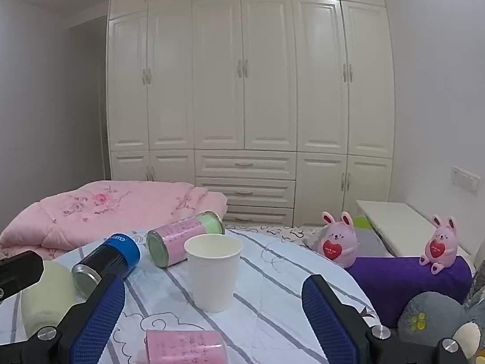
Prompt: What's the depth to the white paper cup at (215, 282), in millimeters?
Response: ~320 mm

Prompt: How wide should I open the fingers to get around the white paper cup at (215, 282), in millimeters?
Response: ~59 mm

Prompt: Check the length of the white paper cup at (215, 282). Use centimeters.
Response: ~10.3 cm

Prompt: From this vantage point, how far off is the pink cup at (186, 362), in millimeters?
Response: ~202 mm

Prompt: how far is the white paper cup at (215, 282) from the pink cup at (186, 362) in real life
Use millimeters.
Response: ~127 mm

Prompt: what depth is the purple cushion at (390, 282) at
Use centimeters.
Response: ~60.5 cm

